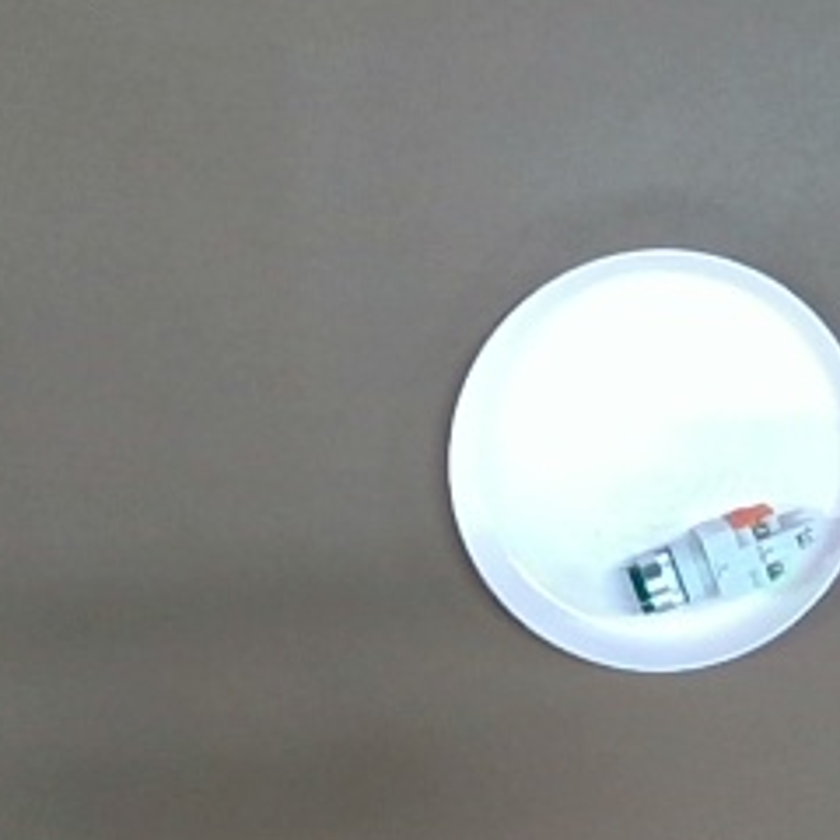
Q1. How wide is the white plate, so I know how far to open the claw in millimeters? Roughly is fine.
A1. 185 mm

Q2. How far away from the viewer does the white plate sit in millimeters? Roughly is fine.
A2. 600 mm

